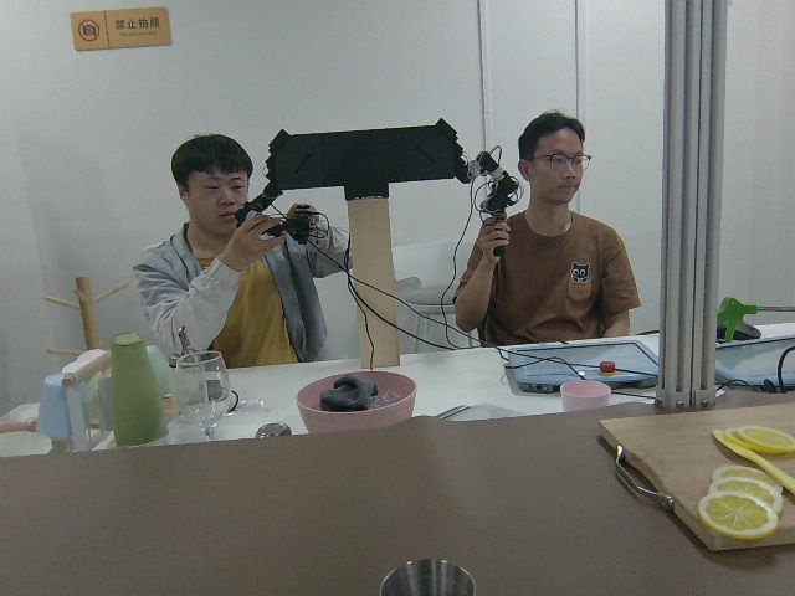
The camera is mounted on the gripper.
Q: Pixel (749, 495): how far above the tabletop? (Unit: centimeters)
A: 3 centimetres
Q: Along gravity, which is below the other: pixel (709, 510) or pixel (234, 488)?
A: Pixel (234, 488)
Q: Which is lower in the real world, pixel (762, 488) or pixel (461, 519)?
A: Pixel (461, 519)
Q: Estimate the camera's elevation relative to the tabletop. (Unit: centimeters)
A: 32 centimetres
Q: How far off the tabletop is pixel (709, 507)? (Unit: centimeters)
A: 3 centimetres
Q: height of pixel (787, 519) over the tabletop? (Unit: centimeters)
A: 2 centimetres
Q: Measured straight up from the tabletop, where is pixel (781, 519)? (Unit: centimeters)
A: 2 centimetres
